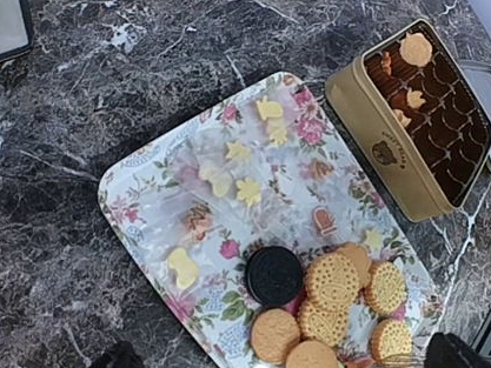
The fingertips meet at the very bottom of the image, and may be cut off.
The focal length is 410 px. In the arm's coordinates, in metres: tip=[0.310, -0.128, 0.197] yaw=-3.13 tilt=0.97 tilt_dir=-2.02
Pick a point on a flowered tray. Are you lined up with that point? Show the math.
Flowered tray: at (159, 205)
Going straight down, the gripper lands at: (133, 330)
Offset right in the image ≈ 0.011 m
Offset up in the image ≈ 0.087 m
Image right, in the arm's axes = (cos(yaw), sin(yaw)) = (cos(-3.13), sin(-3.13)) = (-1.000, -0.012)
Image up, in the arm's axes = (-sin(yaw), cos(yaw)) = (0.012, -1.000)
Move = offset right × image right + offset up × image up = 0.011 × (-1.000, -0.012) + 0.087 × (0.012, -1.000) = (-0.010, -0.087) m
New position = tip + move = (0.310, -0.128) + (-0.010, -0.087) = (0.300, -0.215) m
Length of the move = √((-0.010)² + (-0.087)²) = 0.088 m
Lined up (within 0.02 m)? 0.088 ≥ 0.02, so no
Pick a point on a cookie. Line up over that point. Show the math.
Cookie: at (277, 335)
Going straight down, the gripper lands at: (133, 330)
Offset right in the image ≈ 0.104 m
Offset up in the image ≈ -0.001 m
Image right, in the arm's axes = (cos(yaw), sin(yaw)) = (cos(-3.13), sin(-3.13)) = (-1.000, -0.012)
Image up, in the arm's axes = (-sin(yaw), cos(yaw)) = (0.012, -1.000)
Move = offset right × image right + offset up × image up = 0.104 × (-1.000, -0.012) + (-0.001) × (0.012, -1.000) = (-0.104, 0.000) m
New position = tip + move = (0.310, -0.128) + (-0.104, 0.000) = (0.206, -0.128) m
Length of the move = √((-0.104)² + 0.000²) = 0.104 m
Already lined up (within 0.02 m)? 0.104 ≥ 0.02, so no
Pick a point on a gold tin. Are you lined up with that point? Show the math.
Gold tin: at (425, 188)
Going straight down, the gripper lands at: (133, 330)
Offset right in the image ≈ 0.251 m
Offset up in the image ≈ 0.126 m
Image right, in the arm's axes = (cos(yaw), sin(yaw)) = (cos(-3.13), sin(-3.13)) = (-1.000, -0.012)
Image up, in the arm's axes = (-sin(yaw), cos(yaw)) = (0.012, -1.000)
Move = offset right × image right + offset up × image up = 0.251 × (-1.000, -0.012) + 0.126 × (0.012, -1.000) = (-0.249, -0.129) m
New position = tip + move = (0.310, -0.128) + (-0.249, -0.129) = (0.061, -0.257) m
Length of the move = √((-0.249)² + (-0.129)²) = 0.280 m
Lined up (within 0.02 m)? 0.280 ≥ 0.02, so no
